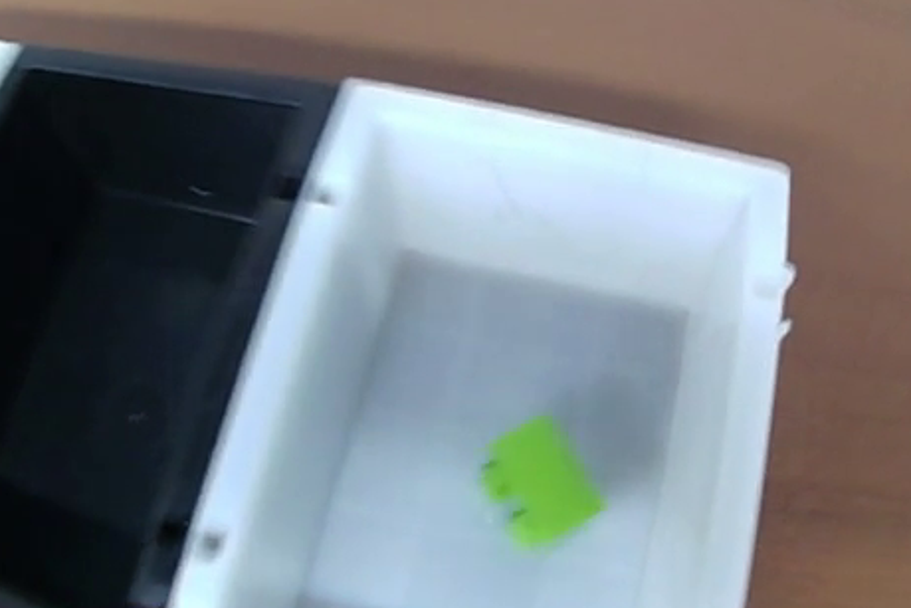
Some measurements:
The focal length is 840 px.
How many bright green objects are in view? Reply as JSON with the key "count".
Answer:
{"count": 1}
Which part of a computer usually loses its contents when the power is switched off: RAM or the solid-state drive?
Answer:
RAM
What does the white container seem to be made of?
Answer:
Plastic
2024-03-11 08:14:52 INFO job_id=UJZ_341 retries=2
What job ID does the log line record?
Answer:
UJZ_341
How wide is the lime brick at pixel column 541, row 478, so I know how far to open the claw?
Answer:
2 centimeters
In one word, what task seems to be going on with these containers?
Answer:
Sorting
